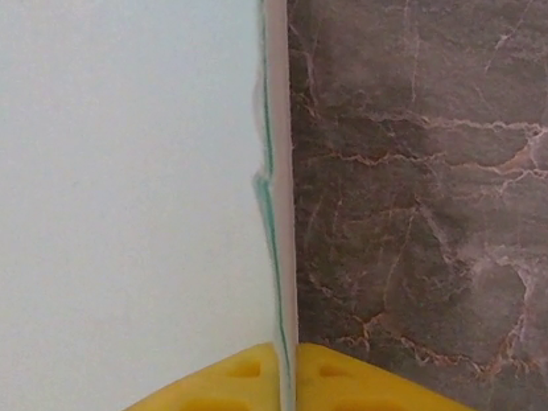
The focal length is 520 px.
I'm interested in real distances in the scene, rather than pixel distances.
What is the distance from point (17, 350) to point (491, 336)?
120 millimetres

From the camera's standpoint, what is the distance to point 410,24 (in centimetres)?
11.5

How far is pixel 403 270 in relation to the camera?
123 millimetres

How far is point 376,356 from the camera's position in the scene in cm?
12.7

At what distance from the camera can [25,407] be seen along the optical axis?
0.464 ft

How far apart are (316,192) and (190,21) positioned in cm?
4.9

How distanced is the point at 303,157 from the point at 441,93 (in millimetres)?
35

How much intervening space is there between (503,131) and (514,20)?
2.5cm

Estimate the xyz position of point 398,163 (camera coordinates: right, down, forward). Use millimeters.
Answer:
(29, -10, 120)

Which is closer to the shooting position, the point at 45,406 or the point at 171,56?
the point at 171,56

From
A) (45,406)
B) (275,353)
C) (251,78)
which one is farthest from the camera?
(45,406)

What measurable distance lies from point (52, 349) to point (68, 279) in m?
0.02

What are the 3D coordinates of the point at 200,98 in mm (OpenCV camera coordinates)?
(-17, -25, 118)

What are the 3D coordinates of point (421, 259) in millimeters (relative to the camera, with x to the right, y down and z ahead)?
(35, 13, 122)

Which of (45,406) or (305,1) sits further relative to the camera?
(45,406)

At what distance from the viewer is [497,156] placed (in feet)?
0.38

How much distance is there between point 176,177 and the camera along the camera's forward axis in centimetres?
12.2

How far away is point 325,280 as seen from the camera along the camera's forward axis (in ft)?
0.42

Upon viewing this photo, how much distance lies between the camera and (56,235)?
0.429 ft

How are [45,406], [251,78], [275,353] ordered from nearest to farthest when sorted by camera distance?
[275,353] < [251,78] < [45,406]

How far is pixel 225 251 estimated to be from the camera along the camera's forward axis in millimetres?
122

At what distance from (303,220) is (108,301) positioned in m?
0.05
